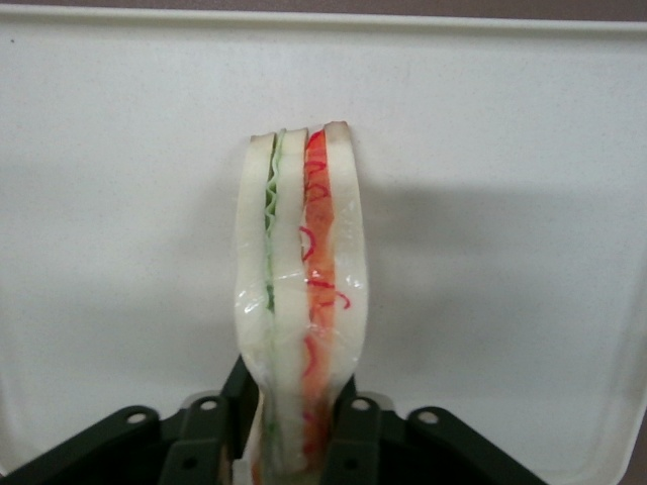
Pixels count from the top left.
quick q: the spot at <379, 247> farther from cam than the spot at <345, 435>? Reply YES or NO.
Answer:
YES
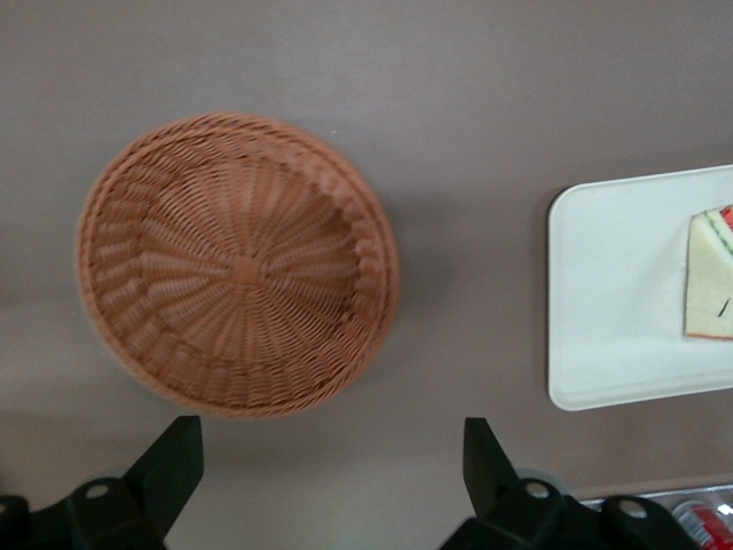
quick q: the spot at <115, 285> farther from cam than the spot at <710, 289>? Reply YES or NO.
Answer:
NO
